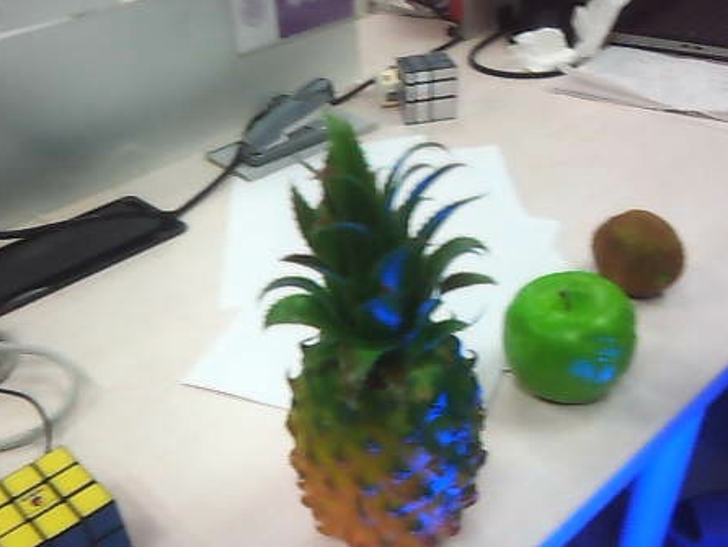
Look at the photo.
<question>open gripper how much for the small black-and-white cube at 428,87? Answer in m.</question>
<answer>roughly 0.070 metres</answer>
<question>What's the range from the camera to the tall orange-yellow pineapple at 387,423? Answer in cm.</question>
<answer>Roughly 33.0 centimetres.</answer>
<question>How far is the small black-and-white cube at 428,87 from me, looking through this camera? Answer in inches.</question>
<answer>I'd estimate 32.7 inches.</answer>
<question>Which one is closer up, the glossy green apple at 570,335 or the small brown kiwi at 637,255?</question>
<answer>That would be the glossy green apple.</answer>
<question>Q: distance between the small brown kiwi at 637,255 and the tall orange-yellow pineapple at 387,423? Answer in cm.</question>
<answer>Looks like 30.2 centimetres.</answer>
